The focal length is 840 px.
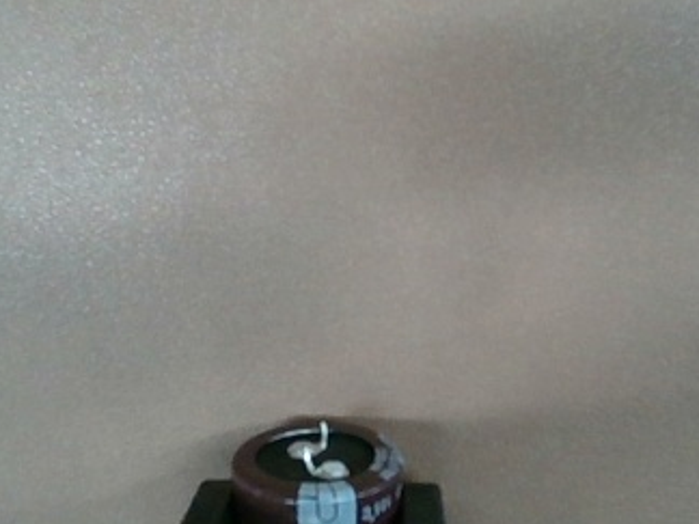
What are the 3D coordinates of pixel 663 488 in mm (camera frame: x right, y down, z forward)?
(61, 44, 162)

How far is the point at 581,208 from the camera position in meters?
0.155

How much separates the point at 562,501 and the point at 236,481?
65mm

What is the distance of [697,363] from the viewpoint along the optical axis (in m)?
0.157

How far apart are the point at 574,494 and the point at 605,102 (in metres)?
0.076

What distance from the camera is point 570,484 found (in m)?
0.164

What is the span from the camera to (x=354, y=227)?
160 millimetres

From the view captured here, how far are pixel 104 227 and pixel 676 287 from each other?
0.110m

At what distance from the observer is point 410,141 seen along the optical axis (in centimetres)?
15.6

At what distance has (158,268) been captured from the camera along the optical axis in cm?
16.5

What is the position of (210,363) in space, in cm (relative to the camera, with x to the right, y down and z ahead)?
(-2.7, 2.0, 16.7)

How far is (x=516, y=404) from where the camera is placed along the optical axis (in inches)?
6.39

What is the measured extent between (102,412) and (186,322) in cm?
2.6

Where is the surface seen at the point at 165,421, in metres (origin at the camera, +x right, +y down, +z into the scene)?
(-0.037, 0.032, 0.170)

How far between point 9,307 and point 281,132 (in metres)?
0.066

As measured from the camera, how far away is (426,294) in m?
0.160

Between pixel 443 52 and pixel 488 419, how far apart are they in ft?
0.232

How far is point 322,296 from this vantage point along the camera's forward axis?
0.163m
